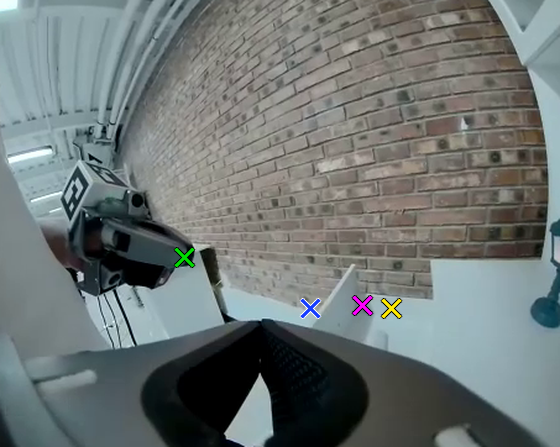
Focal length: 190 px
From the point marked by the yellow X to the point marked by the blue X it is 20.2 inches.
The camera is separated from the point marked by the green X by 6.6 inches.
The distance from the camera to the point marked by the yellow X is 21.6 inches.
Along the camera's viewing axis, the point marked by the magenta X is 24.1 inches out.
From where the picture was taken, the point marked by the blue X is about 38.6 inches away.
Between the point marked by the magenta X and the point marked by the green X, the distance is 25.5 inches.
